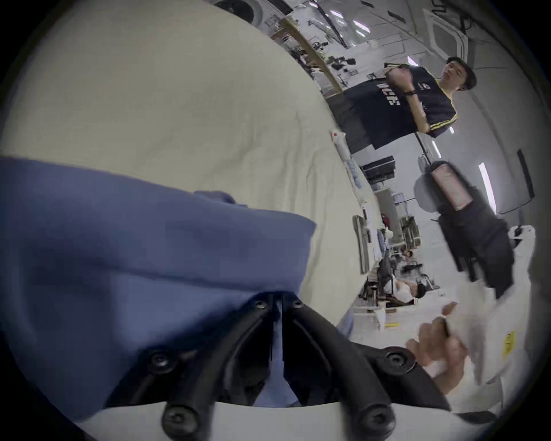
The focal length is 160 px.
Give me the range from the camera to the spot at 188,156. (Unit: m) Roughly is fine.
Close to 0.11 m.
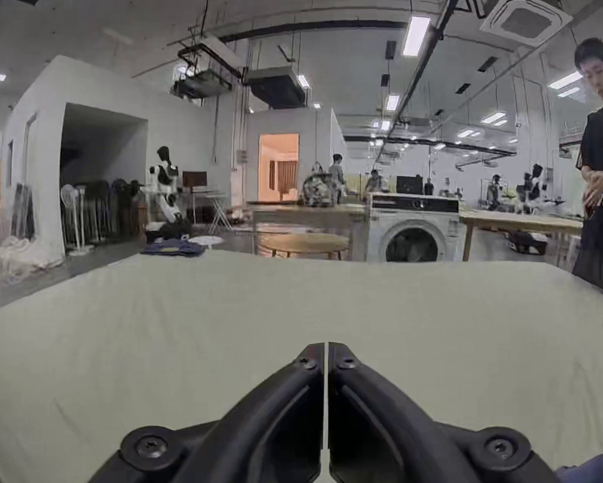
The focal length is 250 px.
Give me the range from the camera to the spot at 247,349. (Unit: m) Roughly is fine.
Close to 0.44 m.
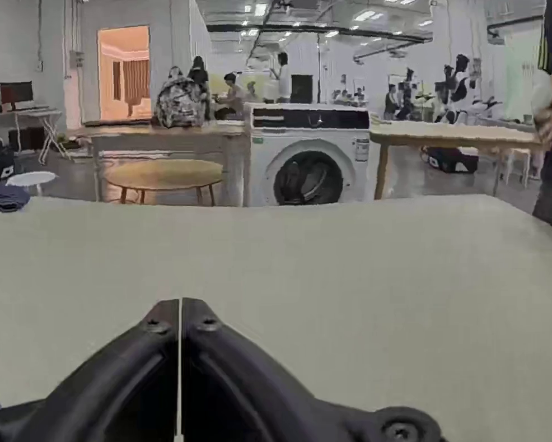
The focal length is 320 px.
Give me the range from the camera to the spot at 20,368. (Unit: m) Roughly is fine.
Close to 0.30 m.
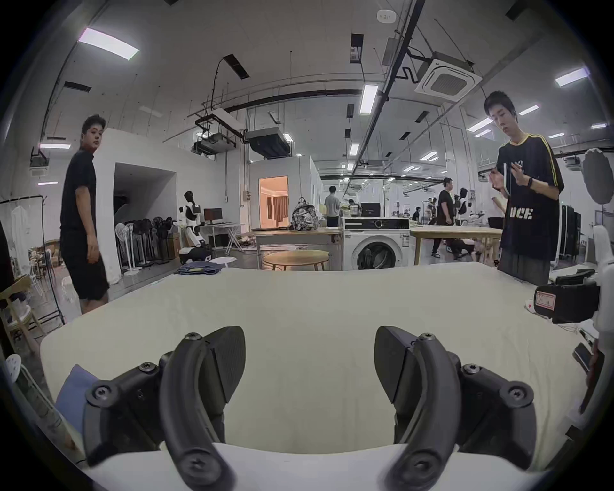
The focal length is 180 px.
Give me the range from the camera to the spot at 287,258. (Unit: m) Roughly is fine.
Close to 1.91 m.
